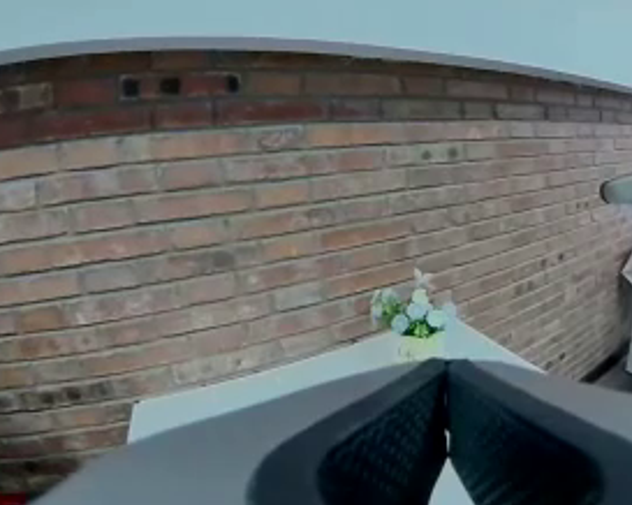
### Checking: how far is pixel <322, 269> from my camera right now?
approximately 0.836 metres

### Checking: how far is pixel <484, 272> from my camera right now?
approximately 0.983 metres

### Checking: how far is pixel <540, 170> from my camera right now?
approximately 0.954 metres

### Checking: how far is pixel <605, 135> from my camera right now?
approximately 1.016 metres

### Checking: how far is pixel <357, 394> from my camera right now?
approximately 0.093 metres

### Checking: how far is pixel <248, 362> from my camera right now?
approximately 0.842 metres

